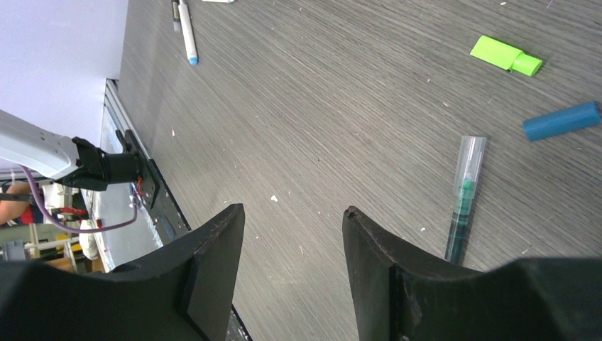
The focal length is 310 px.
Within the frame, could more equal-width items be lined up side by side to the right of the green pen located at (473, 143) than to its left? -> No.
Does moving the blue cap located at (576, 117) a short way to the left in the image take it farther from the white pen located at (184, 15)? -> No.
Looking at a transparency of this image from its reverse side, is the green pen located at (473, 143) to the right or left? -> Left.
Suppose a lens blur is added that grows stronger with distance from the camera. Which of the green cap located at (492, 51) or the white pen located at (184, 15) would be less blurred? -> The green cap.
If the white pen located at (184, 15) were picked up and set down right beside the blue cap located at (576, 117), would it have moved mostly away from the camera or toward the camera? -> Toward the camera.
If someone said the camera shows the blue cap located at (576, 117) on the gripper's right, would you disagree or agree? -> Agree.
